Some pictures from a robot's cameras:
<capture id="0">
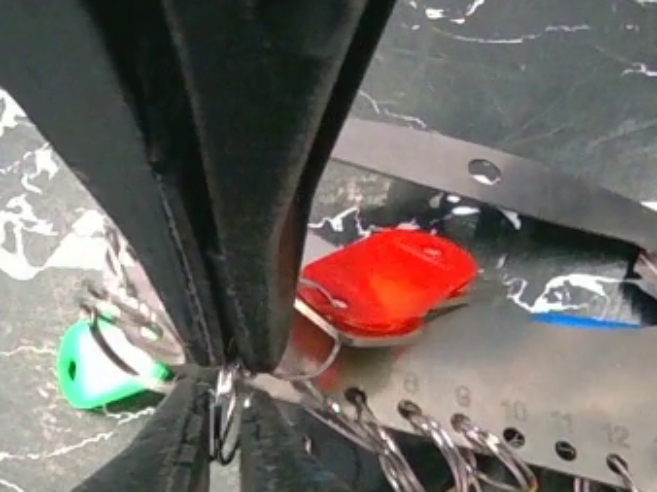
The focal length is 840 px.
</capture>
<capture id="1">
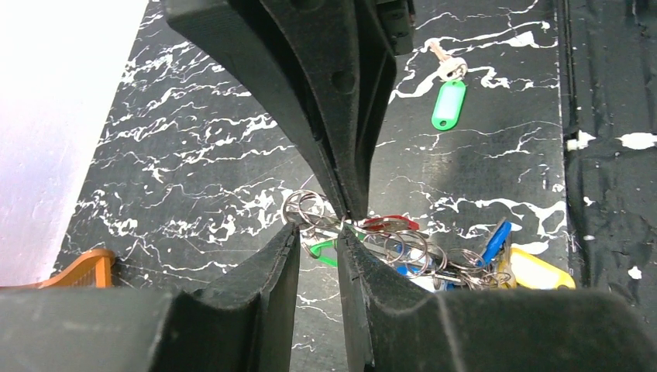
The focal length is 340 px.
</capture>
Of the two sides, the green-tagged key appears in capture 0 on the left.
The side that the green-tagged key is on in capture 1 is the right.
